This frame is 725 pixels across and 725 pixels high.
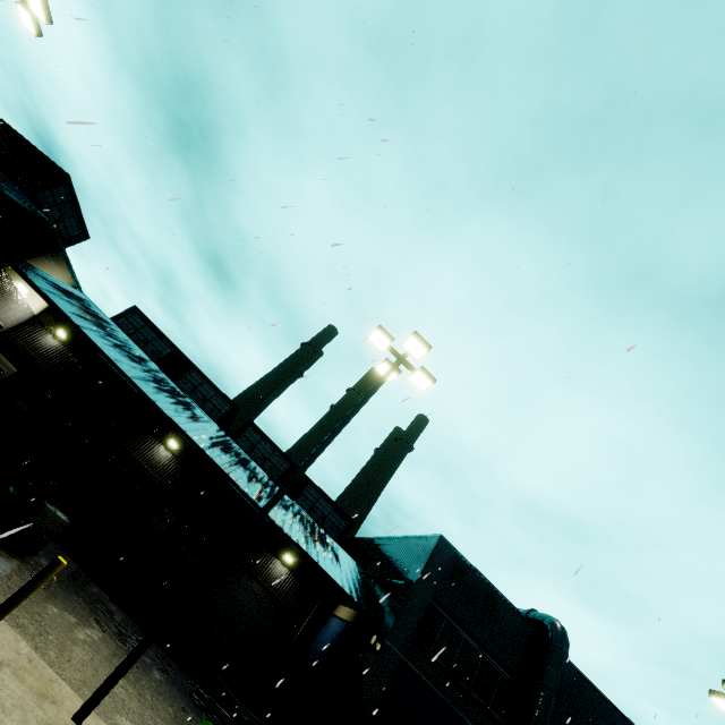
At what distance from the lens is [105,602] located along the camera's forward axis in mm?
12289

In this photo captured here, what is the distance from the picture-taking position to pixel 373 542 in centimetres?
2408

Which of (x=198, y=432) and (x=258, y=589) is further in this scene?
(x=258, y=589)

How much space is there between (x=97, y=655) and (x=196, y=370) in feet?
65.8

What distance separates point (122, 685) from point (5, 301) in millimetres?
20118

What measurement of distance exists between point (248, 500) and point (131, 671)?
707 cm

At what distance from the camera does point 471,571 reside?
1767cm

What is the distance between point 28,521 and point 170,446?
40.2 feet

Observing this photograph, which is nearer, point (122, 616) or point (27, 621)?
point (27, 621)

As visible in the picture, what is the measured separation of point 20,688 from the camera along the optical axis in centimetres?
525

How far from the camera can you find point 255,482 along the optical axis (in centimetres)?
1914

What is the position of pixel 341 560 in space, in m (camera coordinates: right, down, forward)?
(-1.17, 11.08, 20.31)

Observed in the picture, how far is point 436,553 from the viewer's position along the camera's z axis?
17125mm

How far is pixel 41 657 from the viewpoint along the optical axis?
21.7 ft

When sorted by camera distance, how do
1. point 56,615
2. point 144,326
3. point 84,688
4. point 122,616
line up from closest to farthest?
1. point 84,688
2. point 56,615
3. point 122,616
4. point 144,326

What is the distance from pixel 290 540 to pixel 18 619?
10.2 meters

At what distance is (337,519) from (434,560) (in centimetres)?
1097

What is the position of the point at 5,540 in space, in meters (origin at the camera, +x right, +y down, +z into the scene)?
(-9.00, 4.49, 9.12)

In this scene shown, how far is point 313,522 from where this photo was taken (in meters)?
22.2

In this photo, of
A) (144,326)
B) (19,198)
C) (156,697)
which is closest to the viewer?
(156,697)

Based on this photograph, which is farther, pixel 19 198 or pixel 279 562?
pixel 279 562

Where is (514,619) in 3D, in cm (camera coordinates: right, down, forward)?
(737, 1241, 1753)

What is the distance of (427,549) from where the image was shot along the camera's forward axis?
17531 millimetres
